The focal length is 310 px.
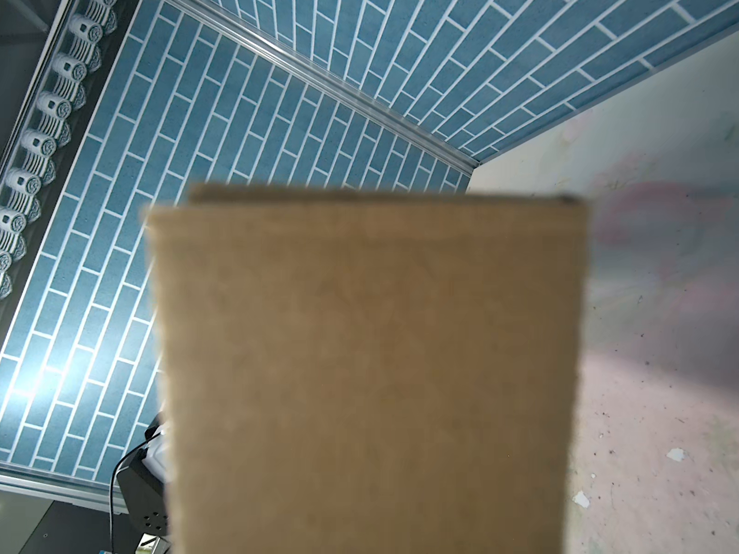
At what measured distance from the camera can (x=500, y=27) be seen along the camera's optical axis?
0.478 metres

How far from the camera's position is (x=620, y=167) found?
0.402m

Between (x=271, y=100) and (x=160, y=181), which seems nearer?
(x=160, y=181)

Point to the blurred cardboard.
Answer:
(368, 359)

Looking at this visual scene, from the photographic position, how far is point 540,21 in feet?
1.463

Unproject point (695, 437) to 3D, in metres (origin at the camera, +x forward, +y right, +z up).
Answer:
(0.237, 0.257, -0.118)

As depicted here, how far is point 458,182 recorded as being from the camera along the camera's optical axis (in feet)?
2.876

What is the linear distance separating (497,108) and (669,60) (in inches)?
10.61

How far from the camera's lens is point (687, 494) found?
228 millimetres

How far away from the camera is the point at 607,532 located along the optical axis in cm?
26.4

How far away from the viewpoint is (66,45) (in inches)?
26.31

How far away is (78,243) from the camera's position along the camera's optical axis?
2.231ft

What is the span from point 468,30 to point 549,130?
21.8 cm

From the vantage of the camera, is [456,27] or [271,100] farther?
[271,100]

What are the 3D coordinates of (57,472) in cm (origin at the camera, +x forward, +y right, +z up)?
(68.0, -69.0, -40.4)

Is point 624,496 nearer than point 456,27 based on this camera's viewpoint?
Yes

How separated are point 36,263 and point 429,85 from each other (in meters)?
0.891

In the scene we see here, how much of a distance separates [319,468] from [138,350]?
0.845 meters
